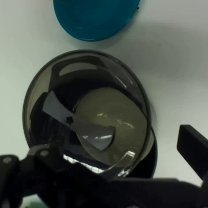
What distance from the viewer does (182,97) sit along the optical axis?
0.226m

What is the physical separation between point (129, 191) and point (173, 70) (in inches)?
6.59

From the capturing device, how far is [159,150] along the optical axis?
24.3 cm

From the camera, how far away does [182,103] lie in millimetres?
227

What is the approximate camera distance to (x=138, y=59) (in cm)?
23.0

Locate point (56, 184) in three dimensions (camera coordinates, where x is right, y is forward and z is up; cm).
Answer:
(-2.2, 9.7, -3.8)

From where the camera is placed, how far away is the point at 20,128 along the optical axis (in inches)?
11.40

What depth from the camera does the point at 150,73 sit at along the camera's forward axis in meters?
0.230

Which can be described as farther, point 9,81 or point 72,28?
point 9,81

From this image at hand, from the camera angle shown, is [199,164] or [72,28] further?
[72,28]

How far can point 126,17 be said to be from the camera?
0.218m

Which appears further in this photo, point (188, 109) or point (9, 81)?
point (9, 81)

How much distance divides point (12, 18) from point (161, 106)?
0.697ft

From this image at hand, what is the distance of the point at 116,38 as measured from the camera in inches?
9.14

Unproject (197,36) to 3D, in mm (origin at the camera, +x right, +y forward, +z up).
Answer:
(88, 213, 64)

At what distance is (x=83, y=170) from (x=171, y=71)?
16.4cm

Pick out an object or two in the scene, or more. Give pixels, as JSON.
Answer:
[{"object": "grey bow-shaped grip", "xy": [70, 120]}, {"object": "smoky see-through lid", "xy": [78, 84]}]

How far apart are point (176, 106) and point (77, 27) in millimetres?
136
